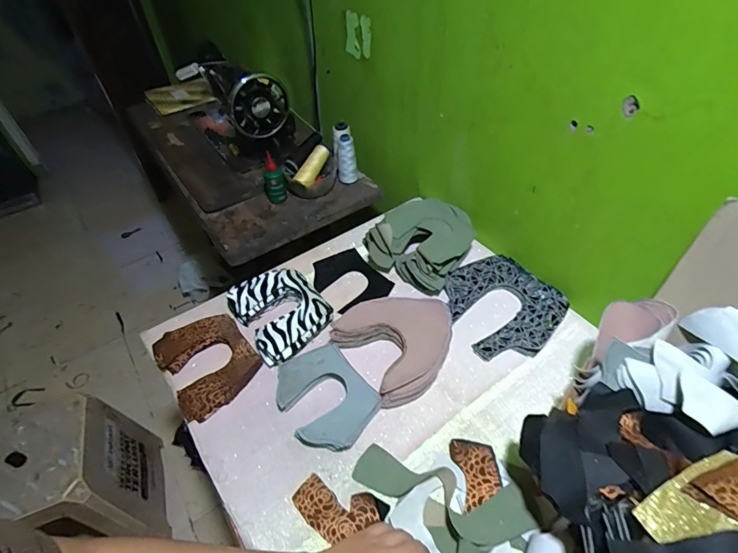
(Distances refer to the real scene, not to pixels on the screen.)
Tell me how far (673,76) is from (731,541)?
436 millimetres

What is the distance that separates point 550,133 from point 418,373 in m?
0.393

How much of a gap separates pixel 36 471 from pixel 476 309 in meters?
0.961

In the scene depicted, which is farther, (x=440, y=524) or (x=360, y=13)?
(x=360, y=13)

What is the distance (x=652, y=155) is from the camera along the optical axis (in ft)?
1.614

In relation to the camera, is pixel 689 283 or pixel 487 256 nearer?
pixel 689 283

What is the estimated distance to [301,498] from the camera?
0.527 meters

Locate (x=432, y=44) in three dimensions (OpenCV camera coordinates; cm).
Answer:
(10.7, -39.1, 70.0)

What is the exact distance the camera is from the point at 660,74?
44.8cm

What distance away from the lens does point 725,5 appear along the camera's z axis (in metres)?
0.379

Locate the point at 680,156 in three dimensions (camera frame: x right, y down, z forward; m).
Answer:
(0.350, -0.135, 0.468)

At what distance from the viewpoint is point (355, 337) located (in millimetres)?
668

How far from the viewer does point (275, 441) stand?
23.05 inches

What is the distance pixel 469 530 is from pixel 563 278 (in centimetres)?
41.0

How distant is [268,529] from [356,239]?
0.520 m

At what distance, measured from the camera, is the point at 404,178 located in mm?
921

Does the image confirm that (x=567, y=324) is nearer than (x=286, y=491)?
No

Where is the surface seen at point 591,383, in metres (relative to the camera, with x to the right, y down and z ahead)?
(0.256, 0.124, 0.480)

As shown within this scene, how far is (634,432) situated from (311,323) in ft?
1.490

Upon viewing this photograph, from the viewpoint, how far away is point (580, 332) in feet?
2.208

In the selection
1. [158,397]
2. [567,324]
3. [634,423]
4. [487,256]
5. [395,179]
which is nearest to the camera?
[634,423]

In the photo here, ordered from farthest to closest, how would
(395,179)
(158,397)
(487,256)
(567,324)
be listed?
(158,397), (395,179), (487,256), (567,324)

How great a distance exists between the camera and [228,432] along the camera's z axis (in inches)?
23.51
